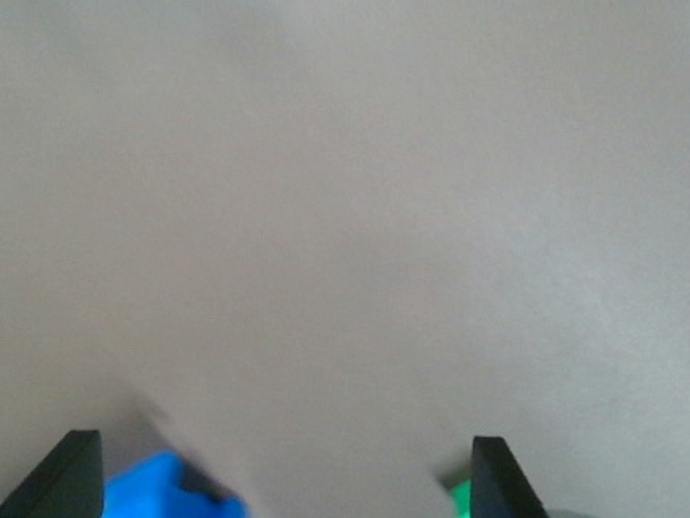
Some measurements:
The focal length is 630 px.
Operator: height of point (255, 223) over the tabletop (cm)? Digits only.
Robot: 0.0
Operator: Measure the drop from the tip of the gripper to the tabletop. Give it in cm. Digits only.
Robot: 26.6
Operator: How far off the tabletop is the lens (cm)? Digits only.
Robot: 41.0
